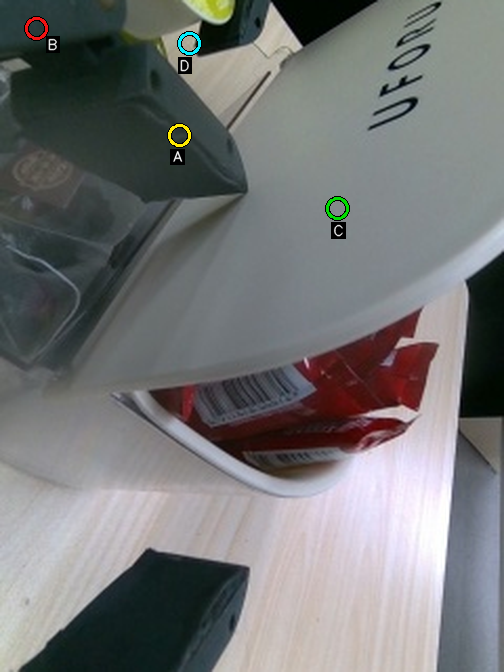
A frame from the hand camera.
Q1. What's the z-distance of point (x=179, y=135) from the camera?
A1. Maybe 6.4 cm.

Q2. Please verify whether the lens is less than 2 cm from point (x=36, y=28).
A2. no

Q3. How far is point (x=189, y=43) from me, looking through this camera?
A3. It's 33.7 cm away.

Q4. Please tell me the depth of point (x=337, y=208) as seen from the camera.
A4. Approximately 7.9 cm.

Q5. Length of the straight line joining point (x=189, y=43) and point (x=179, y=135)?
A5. Approximately 33.4 cm.

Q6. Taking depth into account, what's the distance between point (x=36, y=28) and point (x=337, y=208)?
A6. Around 5.1 cm, point to point.

